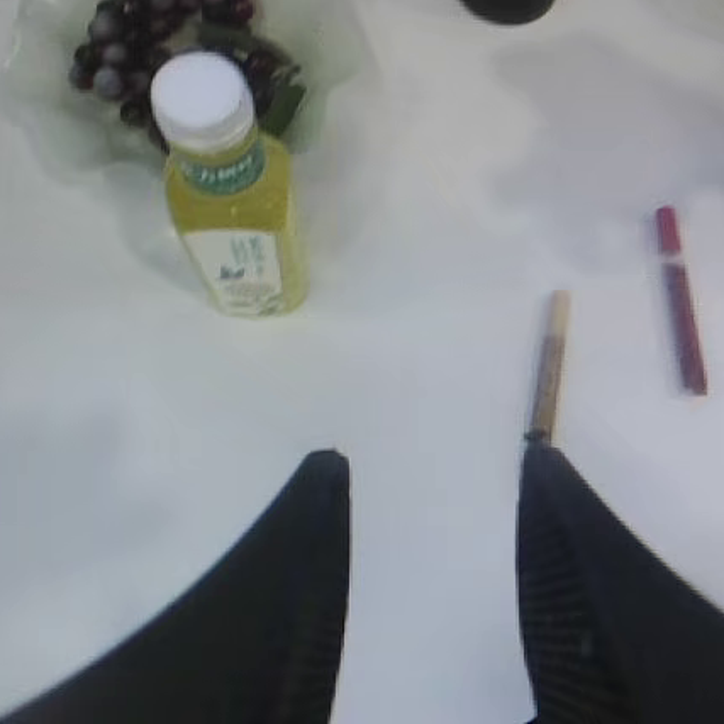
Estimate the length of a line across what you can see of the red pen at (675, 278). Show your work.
Actual size ~ 12.8 cm
Edges: (662, 207), (696, 393)
Apparent size = sqrt((696 - 662)**2 + (393 - 207)**2) = 189 px
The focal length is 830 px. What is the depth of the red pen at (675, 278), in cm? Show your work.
Depth = focal length * actual size / apparent size = 830 * 12.8 / 189 = 56.2 cm
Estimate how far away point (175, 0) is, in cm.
54.2
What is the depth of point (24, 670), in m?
0.444
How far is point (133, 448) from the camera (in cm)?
49.0
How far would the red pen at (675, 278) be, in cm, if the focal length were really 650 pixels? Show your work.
Depth = focal length * actual size / apparent size = 650 * 12.8 / 189 = 44.0 cm
